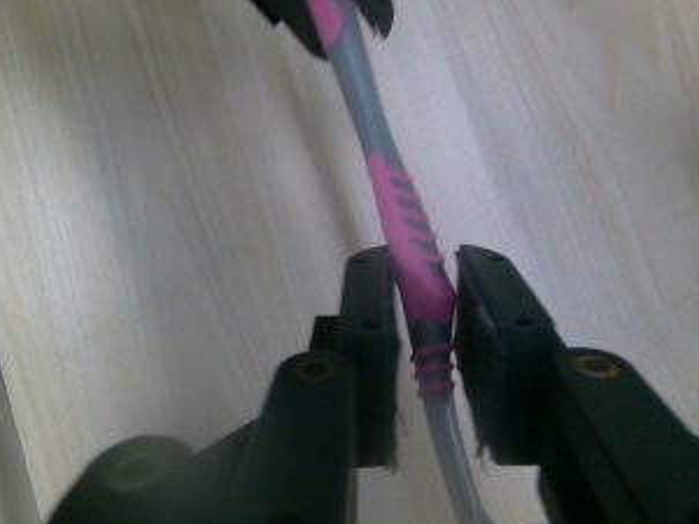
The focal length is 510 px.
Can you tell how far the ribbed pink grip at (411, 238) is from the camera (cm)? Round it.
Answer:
10 centimetres
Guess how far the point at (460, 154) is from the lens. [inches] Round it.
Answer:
7 inches
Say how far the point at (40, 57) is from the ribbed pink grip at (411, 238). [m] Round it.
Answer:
0.18 metres
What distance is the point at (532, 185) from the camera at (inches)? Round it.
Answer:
7 inches
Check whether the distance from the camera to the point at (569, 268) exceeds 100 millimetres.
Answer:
yes
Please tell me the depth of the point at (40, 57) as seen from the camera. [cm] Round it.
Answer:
19 centimetres
